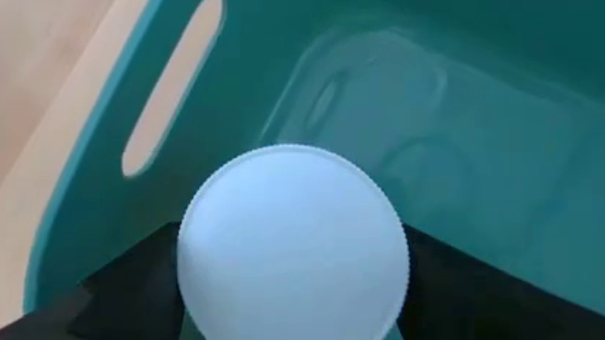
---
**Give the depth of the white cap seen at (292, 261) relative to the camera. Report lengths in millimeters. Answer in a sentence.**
The camera sees the white cap seen at (292, 261) at a depth of 87 mm.

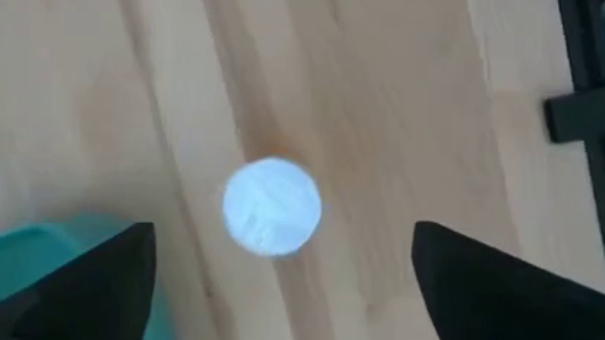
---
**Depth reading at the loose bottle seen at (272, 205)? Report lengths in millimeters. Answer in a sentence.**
Measured from the camera, the loose bottle seen at (272, 205) is 215 mm away.

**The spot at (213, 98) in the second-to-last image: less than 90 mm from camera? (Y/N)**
N

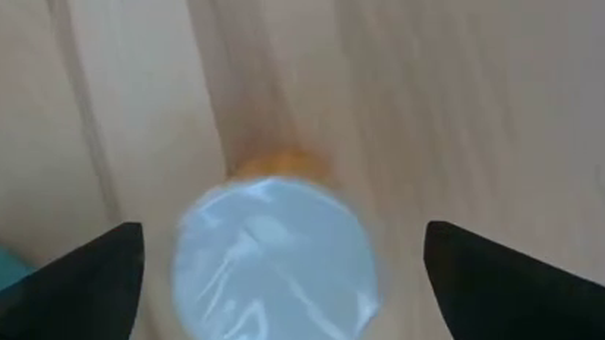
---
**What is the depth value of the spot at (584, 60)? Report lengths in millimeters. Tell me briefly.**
The spot at (584, 60) sits 157 mm from the camera.

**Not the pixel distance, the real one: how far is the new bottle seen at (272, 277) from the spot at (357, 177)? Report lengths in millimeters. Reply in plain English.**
Straight-line distance, the new bottle seen at (272, 277) to the spot at (357, 177): 70 mm.

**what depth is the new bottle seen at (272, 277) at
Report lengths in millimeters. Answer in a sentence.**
Measured from the camera, the new bottle seen at (272, 277) is 100 mm away.

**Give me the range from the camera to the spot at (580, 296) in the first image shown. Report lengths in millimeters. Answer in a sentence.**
The depth at the spot at (580, 296) in the first image shown is 153 mm.

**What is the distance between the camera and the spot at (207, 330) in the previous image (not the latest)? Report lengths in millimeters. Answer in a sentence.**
The spot at (207, 330) in the previous image (not the latest) is at a depth of 294 mm.

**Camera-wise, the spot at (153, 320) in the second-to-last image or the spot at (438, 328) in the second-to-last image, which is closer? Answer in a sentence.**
Comparing the spot at (153, 320) in the second-to-last image with the spot at (438, 328) in the second-to-last image, the nearer to the camera is the spot at (438, 328) in the second-to-last image.

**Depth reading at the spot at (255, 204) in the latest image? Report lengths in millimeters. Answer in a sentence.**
The distance between the camera and the spot at (255, 204) in the latest image comes out to 98 mm.

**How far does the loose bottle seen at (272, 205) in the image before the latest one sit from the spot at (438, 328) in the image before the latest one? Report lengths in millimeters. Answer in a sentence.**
Measured point to point, the spot at (438, 328) in the image before the latest one and the loose bottle seen at (272, 205) in the image before the latest one are 123 mm apart.

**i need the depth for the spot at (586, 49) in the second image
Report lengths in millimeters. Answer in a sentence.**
From where the picture was taken, the spot at (586, 49) in the second image is about 270 mm away.

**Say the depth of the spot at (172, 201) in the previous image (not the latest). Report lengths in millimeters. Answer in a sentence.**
The camera sees the spot at (172, 201) in the previous image (not the latest) at a depth of 281 mm.

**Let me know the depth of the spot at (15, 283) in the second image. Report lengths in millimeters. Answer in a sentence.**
The spot at (15, 283) in the second image is at a depth of 290 mm.

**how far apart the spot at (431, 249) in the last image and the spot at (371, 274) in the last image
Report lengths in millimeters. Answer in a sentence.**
The spot at (371, 274) in the last image lies at a distance from the spot at (431, 249) in the last image of about 17 mm.

